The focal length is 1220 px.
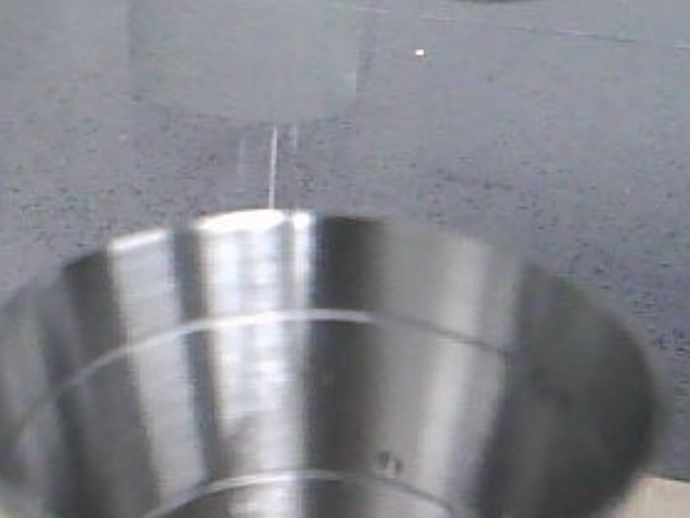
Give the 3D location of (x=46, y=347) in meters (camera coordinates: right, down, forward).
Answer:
(-0.023, 0.007, 0.092)

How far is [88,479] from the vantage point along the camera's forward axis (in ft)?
0.316

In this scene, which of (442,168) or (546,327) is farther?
(442,168)

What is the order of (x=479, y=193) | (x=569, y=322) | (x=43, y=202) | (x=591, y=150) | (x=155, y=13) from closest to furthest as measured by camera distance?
(x=569, y=322) < (x=43, y=202) < (x=479, y=193) < (x=591, y=150) < (x=155, y=13)

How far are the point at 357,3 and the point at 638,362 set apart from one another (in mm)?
703

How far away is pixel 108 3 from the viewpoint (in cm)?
72.3

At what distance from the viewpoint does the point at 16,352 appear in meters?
0.089

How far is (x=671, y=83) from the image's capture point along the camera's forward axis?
679 mm

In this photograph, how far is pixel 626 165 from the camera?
0.566m

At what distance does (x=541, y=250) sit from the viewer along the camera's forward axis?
0.479m

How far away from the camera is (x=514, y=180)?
540 millimetres

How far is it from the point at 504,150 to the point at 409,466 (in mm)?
474

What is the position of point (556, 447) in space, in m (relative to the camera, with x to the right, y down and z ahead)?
(0.016, 0.014, 0.091)

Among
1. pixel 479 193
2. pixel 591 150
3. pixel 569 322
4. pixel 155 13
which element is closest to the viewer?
pixel 569 322

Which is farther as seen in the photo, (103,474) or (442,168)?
(442,168)

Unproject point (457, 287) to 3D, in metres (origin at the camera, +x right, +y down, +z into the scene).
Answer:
(0.009, 0.002, 0.098)

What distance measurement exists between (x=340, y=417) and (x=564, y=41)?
2.153ft

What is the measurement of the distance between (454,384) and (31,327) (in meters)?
0.034

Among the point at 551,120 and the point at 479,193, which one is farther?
the point at 551,120

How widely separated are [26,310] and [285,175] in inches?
17.07

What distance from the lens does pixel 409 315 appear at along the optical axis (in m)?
0.102

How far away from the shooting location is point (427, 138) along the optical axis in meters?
0.576

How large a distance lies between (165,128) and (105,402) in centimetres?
47.0
